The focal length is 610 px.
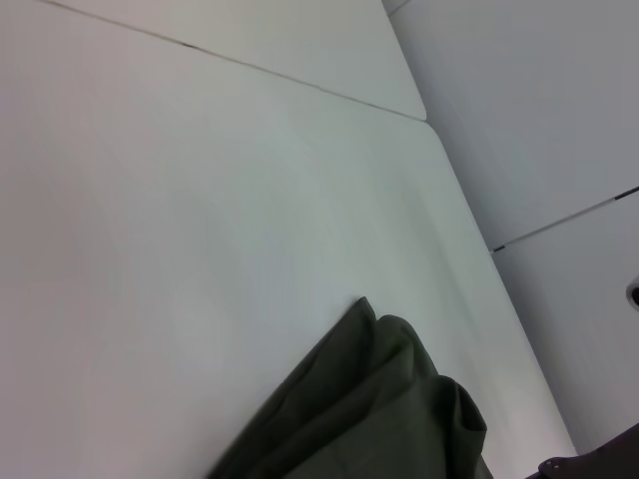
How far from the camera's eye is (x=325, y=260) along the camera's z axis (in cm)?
49.0

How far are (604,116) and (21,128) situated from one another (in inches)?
26.20

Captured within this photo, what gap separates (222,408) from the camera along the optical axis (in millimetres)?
344

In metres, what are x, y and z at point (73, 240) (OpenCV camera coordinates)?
(-0.123, -0.001, 0.313)

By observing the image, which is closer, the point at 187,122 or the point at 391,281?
the point at 187,122

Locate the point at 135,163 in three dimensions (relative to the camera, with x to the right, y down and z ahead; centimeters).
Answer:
(-10.8, -4.9, 36.9)

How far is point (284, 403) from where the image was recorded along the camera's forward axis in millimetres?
379

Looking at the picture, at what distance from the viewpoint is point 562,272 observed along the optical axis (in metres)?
0.785

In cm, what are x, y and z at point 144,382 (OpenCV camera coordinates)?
(-8.6, 7.1, 31.1)

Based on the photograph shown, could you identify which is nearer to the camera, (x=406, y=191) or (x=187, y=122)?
(x=187, y=122)

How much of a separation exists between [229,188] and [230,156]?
0.030 metres

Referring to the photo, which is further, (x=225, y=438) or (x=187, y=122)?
(x=187, y=122)

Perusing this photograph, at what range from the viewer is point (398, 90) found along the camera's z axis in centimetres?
79.1

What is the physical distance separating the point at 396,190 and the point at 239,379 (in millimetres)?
354

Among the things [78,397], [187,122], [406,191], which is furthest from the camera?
[406,191]

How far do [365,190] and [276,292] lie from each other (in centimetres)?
21.1

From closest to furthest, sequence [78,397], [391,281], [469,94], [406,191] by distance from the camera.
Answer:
[78,397] < [391,281] < [406,191] < [469,94]

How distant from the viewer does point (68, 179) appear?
327 mm

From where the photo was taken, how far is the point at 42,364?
0.275 meters

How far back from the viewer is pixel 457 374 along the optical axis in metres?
0.590

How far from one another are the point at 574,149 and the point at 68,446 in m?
0.690

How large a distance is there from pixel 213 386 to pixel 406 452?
16.0 centimetres

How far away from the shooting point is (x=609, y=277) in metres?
0.755
